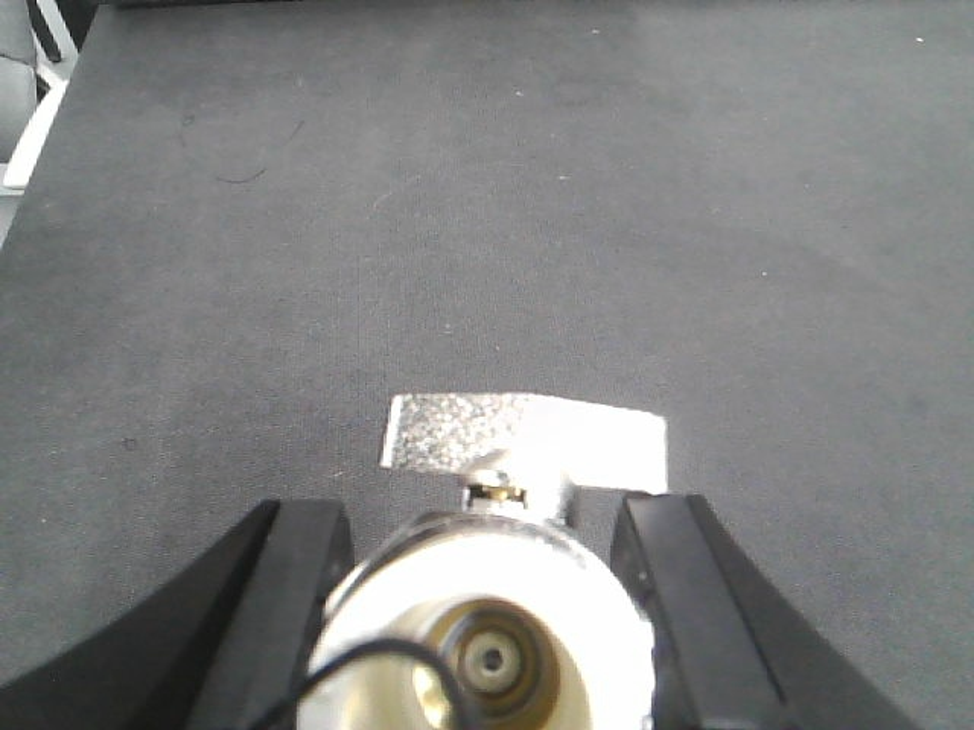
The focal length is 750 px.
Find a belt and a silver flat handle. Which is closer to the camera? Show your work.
Belt: pixel (533, 196), depth ≈ 60.6 cm
Silver flat handle: pixel (525, 440), depth ≈ 12.8 cm
Compare the depths: 12.8 < 60.6
Answer: silver flat handle
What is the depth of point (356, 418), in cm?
47.8
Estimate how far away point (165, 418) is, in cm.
47.6
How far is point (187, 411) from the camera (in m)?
0.480
